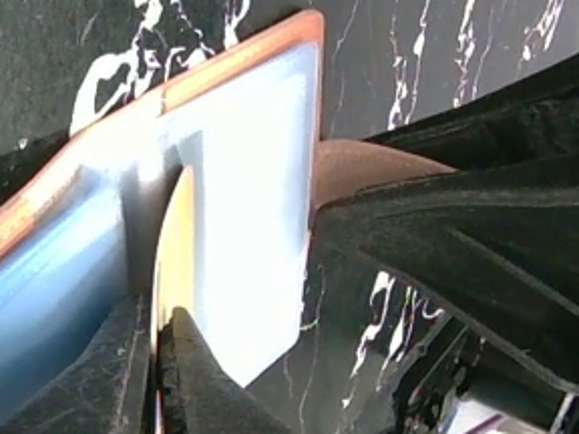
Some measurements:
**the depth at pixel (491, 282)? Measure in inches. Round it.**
8in

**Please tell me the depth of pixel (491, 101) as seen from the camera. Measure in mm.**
212mm

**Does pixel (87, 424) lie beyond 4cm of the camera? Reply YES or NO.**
YES

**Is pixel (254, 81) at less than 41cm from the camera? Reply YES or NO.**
YES

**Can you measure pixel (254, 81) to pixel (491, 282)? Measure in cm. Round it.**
8cm

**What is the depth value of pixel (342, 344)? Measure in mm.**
308mm

